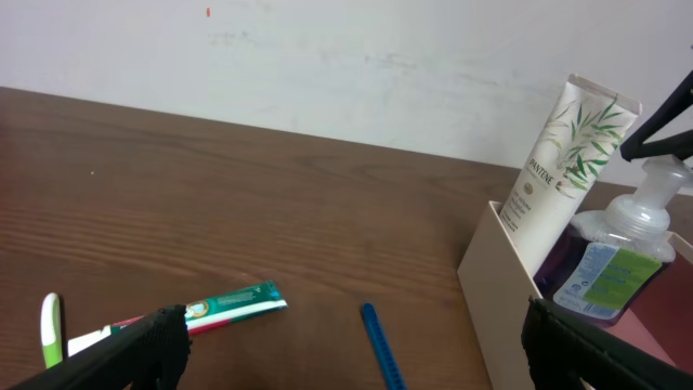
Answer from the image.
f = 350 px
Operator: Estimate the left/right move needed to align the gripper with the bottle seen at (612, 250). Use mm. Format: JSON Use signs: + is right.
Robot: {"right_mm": 213}
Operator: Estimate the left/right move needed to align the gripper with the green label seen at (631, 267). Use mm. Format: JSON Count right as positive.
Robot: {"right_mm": 230}
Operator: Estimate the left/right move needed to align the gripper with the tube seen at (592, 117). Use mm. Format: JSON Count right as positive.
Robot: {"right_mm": 164}
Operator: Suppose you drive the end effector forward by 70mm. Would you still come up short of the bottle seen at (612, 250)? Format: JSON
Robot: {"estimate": true}
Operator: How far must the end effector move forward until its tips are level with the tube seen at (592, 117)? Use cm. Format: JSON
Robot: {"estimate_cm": 16.4}
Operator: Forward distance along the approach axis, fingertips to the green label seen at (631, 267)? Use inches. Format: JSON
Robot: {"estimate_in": 6.3}
